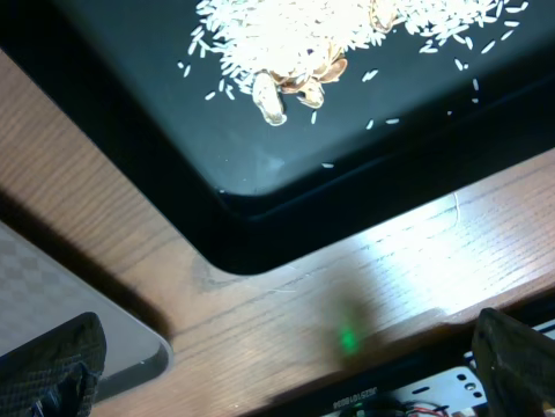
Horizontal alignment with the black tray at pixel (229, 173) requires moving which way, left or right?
left
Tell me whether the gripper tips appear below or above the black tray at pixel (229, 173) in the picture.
below
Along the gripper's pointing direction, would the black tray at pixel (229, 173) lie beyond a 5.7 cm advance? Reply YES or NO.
YES
